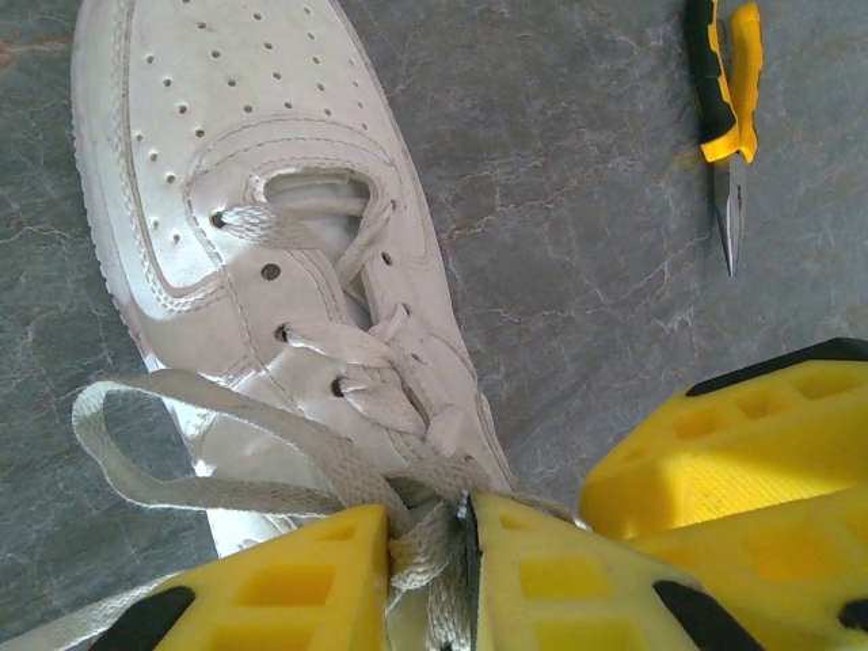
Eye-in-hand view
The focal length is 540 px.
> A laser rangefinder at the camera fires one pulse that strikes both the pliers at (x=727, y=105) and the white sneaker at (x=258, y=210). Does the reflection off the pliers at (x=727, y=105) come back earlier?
no
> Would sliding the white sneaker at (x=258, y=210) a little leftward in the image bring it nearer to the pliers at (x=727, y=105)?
no
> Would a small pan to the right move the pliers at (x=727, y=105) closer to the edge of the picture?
no
